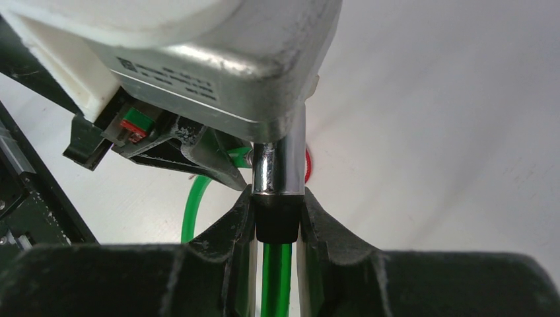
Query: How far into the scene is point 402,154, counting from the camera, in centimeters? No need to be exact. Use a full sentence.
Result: The z-distance from the camera to point 402,154 is 35 cm.
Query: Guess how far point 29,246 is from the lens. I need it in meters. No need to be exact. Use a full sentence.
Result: The distance from the camera to point 29,246 is 0.40 m.
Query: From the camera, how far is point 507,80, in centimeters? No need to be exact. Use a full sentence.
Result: Point 507,80 sits 35 cm from the camera.
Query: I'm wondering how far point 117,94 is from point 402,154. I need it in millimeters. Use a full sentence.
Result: Between point 402,154 and point 117,94, the distance is 330 mm.
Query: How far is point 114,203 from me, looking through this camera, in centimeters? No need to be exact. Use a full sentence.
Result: The camera sees point 114,203 at a depth of 40 cm.
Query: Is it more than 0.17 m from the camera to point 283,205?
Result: no
